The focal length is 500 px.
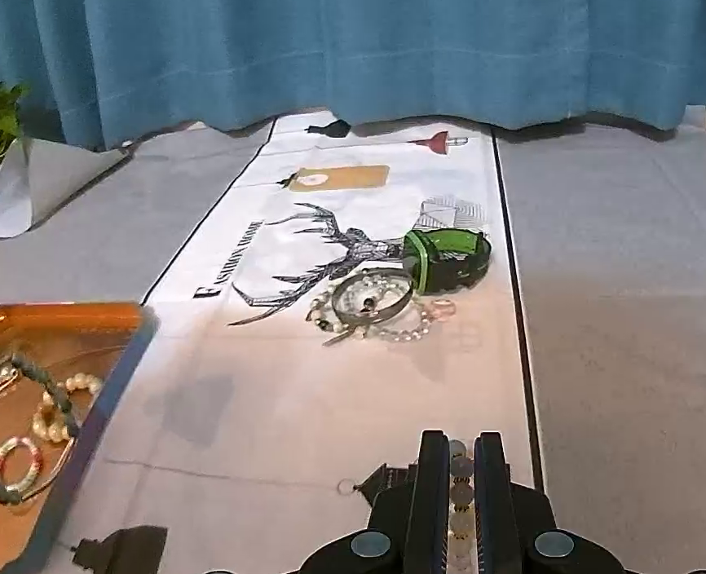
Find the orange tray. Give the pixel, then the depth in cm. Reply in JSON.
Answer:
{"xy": [46, 323], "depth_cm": 42.3}

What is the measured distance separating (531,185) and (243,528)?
0.42m

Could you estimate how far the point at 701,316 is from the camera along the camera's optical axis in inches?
11.74

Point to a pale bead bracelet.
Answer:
(462, 498)

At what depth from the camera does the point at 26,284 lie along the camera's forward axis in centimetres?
50.3

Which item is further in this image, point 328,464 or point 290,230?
point 290,230

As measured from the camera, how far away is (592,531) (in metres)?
0.20

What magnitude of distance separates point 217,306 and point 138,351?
0.07m

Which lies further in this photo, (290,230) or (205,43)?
(205,43)

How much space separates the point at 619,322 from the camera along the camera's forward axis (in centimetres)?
31.1

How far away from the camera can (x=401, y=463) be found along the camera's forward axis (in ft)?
0.85

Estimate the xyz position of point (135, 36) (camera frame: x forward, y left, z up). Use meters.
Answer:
(0.663, 0.356, 0.384)

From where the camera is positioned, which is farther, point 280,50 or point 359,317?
point 280,50

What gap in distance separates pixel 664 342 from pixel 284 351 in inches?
10.26

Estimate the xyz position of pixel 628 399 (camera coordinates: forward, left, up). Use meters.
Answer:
(0.259, -0.161, -0.066)

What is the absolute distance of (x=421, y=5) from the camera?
1.759 ft

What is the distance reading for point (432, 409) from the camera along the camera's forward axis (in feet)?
0.93

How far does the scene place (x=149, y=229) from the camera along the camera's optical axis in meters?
0.54

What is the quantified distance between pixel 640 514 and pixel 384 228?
326mm
